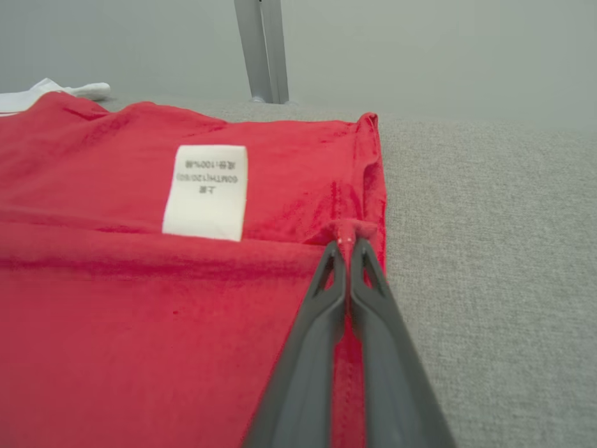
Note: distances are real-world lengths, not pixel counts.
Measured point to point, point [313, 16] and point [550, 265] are 50.2cm apart.
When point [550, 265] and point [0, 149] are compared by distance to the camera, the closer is point [550, 265].
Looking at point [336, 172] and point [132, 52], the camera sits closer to point [336, 172].
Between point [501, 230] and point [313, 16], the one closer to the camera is point [501, 230].
